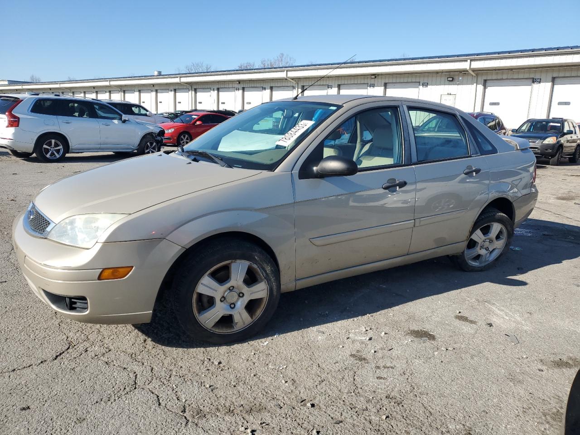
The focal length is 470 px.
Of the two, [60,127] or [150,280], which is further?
[60,127]

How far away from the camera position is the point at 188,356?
309 centimetres

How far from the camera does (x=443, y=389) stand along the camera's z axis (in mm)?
2834

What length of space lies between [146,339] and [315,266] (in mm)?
1310

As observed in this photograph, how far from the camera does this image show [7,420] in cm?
240

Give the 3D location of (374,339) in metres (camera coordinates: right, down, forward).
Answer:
(0.60, 0.88, 3.41)

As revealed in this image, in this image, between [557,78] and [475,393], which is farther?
[557,78]

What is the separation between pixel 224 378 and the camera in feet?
9.40

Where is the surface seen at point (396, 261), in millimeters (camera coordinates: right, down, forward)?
(923, 384, 4117)

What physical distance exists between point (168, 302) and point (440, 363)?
1.84 meters

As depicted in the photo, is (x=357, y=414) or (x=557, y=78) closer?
(x=357, y=414)

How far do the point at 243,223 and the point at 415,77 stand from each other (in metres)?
25.7

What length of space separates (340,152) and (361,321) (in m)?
1.34

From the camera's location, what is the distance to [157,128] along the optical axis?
14.7m

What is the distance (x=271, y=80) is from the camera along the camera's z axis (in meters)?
32.8

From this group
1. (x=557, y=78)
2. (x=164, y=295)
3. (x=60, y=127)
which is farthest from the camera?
(x=557, y=78)

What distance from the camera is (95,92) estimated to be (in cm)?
4928

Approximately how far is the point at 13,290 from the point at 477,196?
421cm

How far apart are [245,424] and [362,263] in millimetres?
1784

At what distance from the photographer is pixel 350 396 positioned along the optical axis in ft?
8.97

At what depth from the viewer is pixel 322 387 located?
9.23 ft

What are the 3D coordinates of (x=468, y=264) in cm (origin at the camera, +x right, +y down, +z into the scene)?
(182, 48, 483)

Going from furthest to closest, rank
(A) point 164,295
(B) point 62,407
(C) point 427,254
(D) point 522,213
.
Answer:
(D) point 522,213
(C) point 427,254
(A) point 164,295
(B) point 62,407
